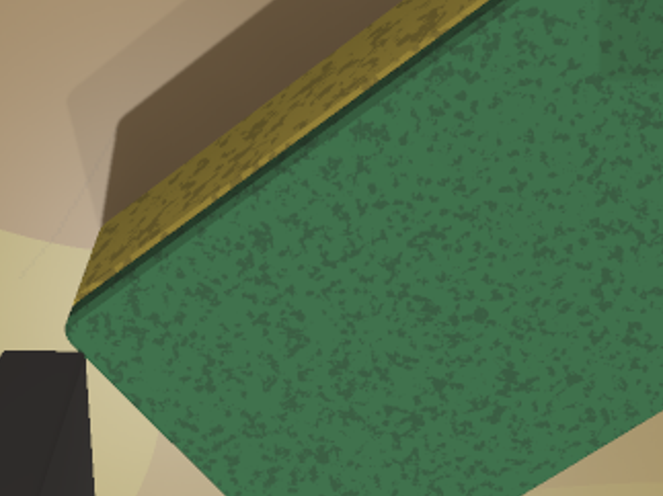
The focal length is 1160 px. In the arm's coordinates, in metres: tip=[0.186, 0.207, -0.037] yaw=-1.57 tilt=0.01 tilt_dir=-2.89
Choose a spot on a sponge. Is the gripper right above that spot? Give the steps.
Sponge: pixel (483, 236)
Going straight down, the gripper lands at: (377, 241)
Error right in the picture ~ 0.016 m
Error up in the picture ~ 0.001 m
Picture right, in the arm's axes = (cos(yaw), sin(yaw)) = (cos(-1.57), sin(-1.57)) = (0.001, -1.000)
Picture up, in the arm's axes = (-sin(yaw), cos(yaw)) = (1.000, 0.001)
Move = error right * picture right + error up * picture up = 0.016 * (0.001, -1.000) + 0.001 * (1.000, 0.001) = (0.001, -0.016) m
New position = tip + move = (0.186, 0.207) + (0.001, -0.016) = (0.187, 0.191) m
Distance to move = sqrt(0.001**2 + (-0.016)**2) = 0.016 m
Lined up (within 0.02 m)? 0.016 < 0.02, so yes
